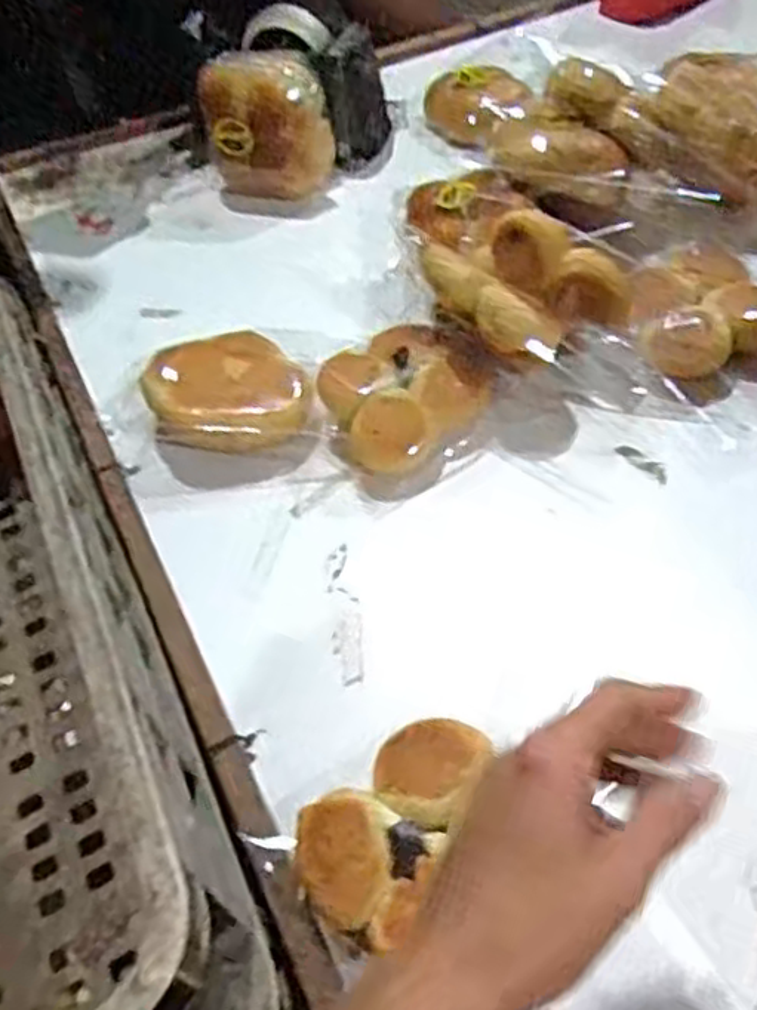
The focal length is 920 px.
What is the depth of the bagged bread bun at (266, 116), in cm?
84.5
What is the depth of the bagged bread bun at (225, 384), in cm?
67.6
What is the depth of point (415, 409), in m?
0.639
